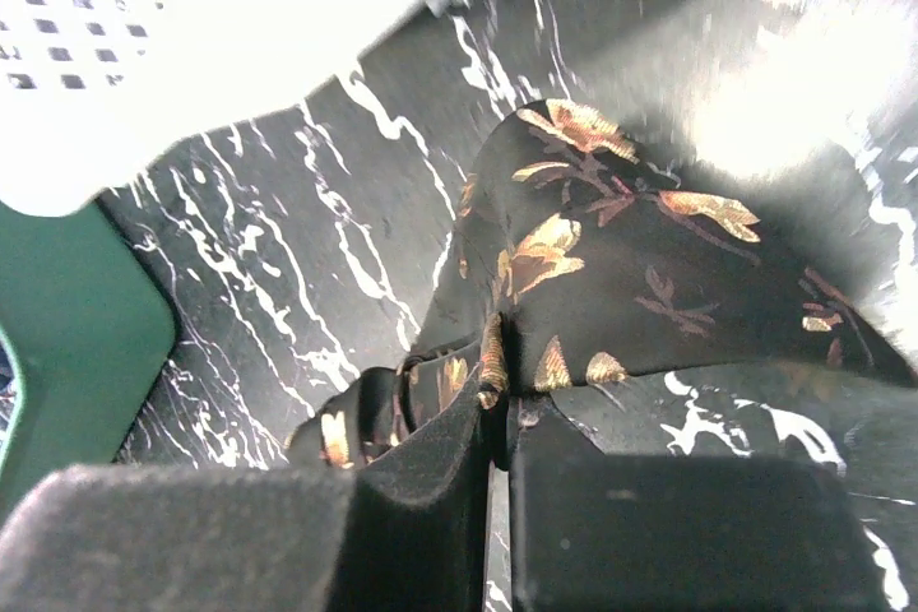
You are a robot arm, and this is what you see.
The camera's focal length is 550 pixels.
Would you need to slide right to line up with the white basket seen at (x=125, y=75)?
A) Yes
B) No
B) No
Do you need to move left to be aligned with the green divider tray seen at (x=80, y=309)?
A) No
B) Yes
B) Yes
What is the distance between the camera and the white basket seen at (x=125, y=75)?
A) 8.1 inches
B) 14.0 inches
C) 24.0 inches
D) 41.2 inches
A) 8.1 inches
